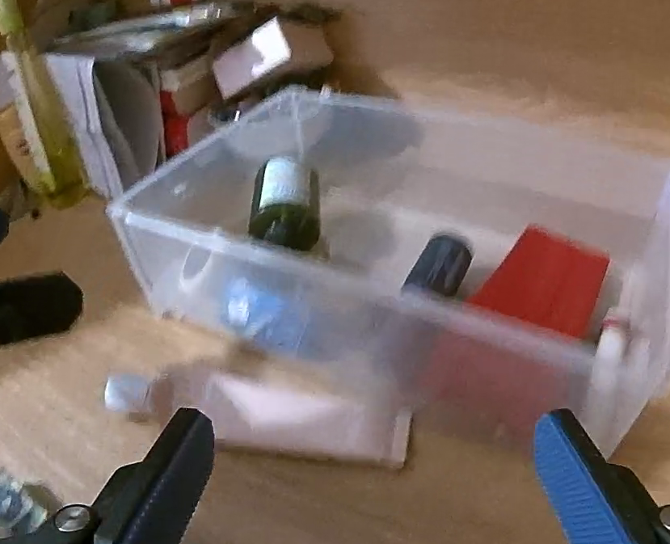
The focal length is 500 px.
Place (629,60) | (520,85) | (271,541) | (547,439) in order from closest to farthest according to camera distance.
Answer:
(547,439) → (271,541) → (629,60) → (520,85)

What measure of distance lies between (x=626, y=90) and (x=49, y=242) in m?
0.474

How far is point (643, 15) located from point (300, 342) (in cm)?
31.2

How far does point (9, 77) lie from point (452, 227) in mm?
394

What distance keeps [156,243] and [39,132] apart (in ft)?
0.827

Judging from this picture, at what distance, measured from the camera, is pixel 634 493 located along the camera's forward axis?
0.236 feet

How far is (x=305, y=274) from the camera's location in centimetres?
18.5

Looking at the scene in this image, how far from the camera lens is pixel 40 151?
39.0 centimetres

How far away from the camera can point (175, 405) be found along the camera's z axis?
0.220 m

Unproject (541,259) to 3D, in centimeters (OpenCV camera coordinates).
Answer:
(11.2, -0.7, 25.4)

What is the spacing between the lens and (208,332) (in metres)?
0.271

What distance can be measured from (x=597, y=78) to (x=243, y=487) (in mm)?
348

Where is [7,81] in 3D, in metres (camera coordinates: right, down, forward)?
(-0.300, -0.174, 0.359)

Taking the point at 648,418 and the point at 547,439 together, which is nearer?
the point at 547,439

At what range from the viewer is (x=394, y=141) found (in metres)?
0.313

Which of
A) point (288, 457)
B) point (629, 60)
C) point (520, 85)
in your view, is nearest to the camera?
point (288, 457)

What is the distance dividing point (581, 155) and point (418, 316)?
15.9cm

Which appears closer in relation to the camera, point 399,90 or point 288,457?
point 288,457

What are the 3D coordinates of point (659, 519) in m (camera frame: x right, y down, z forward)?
(0.055, 0.042, 0.064)

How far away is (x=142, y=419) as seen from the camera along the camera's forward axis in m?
0.229

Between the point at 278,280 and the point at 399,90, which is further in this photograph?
the point at 399,90

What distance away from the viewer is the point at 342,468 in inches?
7.78

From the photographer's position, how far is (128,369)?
0.841ft
